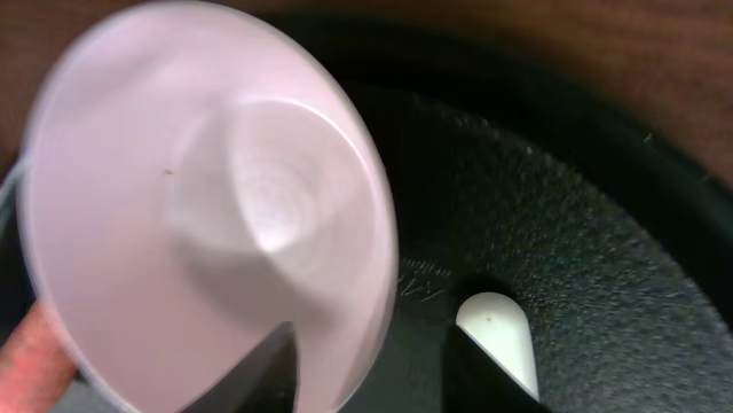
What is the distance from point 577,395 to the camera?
0.119 meters

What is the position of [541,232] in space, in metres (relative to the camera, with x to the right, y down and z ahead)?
(0.056, 0.008, 0.116)

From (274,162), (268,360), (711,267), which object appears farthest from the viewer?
(274,162)

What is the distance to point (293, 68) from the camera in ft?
0.403

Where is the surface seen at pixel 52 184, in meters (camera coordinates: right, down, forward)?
(-0.099, -0.007, 0.117)

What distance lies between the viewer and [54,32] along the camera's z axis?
17.3 centimetres

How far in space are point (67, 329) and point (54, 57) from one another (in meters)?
0.134

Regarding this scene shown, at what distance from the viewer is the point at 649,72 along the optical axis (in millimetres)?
107

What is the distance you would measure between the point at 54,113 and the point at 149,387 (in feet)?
0.296

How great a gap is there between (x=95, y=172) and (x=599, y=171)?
0.163 m

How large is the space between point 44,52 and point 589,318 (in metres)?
0.256

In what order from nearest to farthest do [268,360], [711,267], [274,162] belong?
[268,360]
[711,267]
[274,162]

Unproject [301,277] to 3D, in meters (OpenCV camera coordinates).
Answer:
(-0.024, 0.027, 0.143)

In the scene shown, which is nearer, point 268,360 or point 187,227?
point 268,360

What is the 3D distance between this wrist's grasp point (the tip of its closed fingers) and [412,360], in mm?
49

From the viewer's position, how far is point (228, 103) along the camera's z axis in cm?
13.8

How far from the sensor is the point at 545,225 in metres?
0.116

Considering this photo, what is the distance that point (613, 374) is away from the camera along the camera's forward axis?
0.378 feet

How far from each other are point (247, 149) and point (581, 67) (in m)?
0.116

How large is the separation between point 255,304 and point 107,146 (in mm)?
78

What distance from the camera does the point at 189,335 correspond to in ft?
0.456

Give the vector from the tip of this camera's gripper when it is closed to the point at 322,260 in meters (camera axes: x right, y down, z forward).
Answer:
(-0.015, -0.014, 0.045)

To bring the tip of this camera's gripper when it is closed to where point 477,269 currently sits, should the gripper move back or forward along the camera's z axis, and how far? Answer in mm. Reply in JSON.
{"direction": "forward", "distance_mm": 29}

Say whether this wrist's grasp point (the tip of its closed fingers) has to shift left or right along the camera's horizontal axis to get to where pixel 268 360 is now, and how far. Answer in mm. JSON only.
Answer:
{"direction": "left", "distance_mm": 18}

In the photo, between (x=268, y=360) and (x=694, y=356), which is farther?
(x=694, y=356)

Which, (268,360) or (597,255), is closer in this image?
(268,360)

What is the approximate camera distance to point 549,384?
12.2 centimetres
